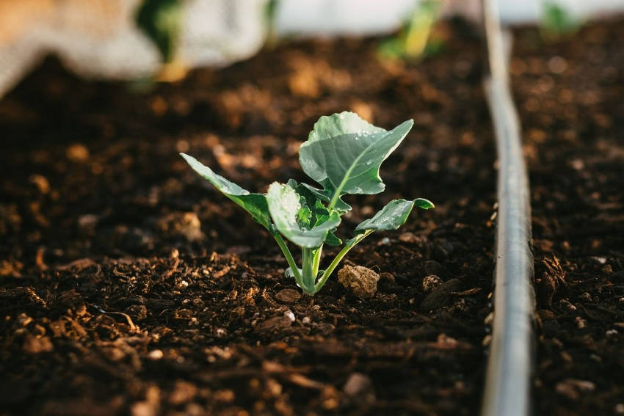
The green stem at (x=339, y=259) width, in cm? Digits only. 0.3
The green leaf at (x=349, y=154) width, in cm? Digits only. 5.1
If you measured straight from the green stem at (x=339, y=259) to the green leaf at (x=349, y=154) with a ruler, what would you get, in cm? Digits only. 4.7
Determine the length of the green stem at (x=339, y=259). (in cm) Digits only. 3.7
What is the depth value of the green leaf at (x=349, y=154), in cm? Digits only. 38.7
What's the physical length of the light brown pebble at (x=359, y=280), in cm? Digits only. 1.9
